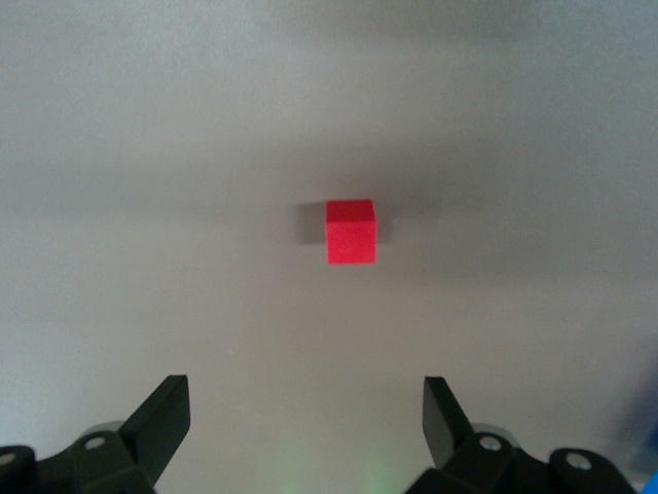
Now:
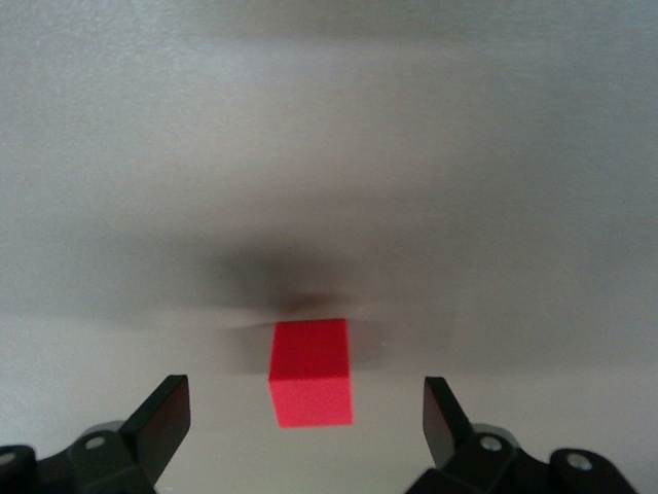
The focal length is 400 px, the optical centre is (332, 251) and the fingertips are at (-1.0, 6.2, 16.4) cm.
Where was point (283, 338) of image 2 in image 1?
[331, 207]
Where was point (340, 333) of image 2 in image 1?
[369, 206]
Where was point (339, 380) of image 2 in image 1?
[370, 223]
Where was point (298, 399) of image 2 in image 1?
[342, 238]
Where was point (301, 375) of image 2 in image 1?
[346, 219]
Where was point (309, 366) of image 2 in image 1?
[350, 218]
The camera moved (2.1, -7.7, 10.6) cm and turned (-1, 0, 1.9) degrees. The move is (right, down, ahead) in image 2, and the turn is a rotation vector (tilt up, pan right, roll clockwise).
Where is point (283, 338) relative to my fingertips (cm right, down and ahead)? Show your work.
Same point in image 1: (331, 207)
Lens distortion: small
Without the rotation = (331, 207) rotated by (1, 0, -1.9) degrees = (329, 200)
Parallax in y = 200 - 338 = -138 px
Pixels from centre = 200 - 251 = -51 px
Depth = (focal length * move down - pixels from centre * move ahead) / parallax = (400 * (-7.7) - (-51) * 10.6) / (-138) = (-3080 - (-540.6)) / (-138) = -2539.4 / (-138) = 18.4 cm
Right of the camera = (x - centre x) * depth / focal length = (283 - 332) * 18.4 / 400 = -2.3 cm
Down from the camera = (y - centre y) * depth / focal length = (338 - 251) * 18.4 / 400 = 4.0 cm
From the fingertips = (right, down, depth) - fingertips = (-2.3, 4.0, 18.4) - (-1.0, 6.2, 16.4) = (-1.3, -2.2, 2.0) cm
Between the fingers? no
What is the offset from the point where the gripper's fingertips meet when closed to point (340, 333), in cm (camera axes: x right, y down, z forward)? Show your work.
Same point in image 1: (369, 206)
Lens distortion: small
Without the rotation = (369, 206) rotated by (1, 0, -1.9) degrees = (367, 198)
Parallax in y = 198 - 333 = -135 px
Pixels from centre = 198 - 251 = -53 px
Depth = (focal length * move down - pixels from centre * move ahead) / parallax = (400 * (-7.7) - (-53) * 10.6) / (-135) = (-3080 - (-561.8)) / (-135) = -2518.2 / (-135) = 18.7 cm
Right of the camera = (x - centre x) * depth / focal length = (340 - 332) * 18.7 / 400 = 0.4 cm
Down from the camera = (y - centre y) * depth / focal length = (333 - 251) * 18.7 / 400 = 3.8 cm
From the fingertips = (right, down, depth) - fingertips = (0.4, 3.8, 18.7) - (-1.0, 6.2, 16.4) = (1.4, -2.4, 2.3) cm
Between the fingers? no
